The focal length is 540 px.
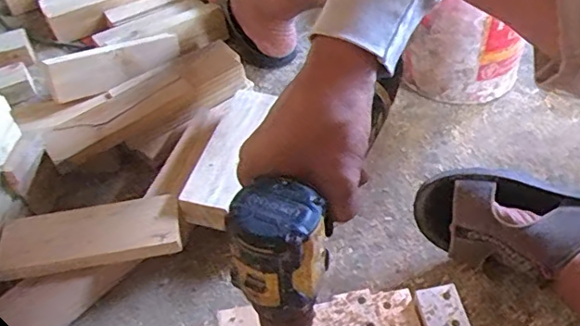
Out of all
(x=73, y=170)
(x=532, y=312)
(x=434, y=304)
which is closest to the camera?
(x=434, y=304)

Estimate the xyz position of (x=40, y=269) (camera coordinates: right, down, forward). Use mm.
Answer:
(-261, 111, 574)

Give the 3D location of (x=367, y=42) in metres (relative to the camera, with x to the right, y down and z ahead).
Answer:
(0.045, -0.070, 0.312)

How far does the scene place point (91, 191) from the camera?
0.71 m

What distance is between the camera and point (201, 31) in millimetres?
875

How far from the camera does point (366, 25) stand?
0.31 m

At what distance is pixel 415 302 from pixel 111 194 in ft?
1.38

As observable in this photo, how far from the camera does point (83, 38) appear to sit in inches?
39.26

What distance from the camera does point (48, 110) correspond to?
2.627ft

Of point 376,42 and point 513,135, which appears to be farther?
point 513,135

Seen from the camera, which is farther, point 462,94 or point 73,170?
point 462,94

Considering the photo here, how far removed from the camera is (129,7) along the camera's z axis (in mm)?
979

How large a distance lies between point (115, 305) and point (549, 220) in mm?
456

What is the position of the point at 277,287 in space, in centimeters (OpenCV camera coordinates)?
(-0.7, 7.3, 32.1)

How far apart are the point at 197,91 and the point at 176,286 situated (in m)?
0.28

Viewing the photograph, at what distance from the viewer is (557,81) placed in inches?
16.66

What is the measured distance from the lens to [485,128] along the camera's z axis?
750 mm

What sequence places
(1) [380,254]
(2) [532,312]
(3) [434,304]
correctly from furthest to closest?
(1) [380,254]
(2) [532,312]
(3) [434,304]

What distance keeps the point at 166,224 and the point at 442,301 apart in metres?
0.29

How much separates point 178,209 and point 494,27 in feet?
1.50

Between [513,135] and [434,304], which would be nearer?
[434,304]

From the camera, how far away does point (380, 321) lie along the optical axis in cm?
49.9

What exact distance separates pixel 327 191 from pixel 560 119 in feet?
1.79
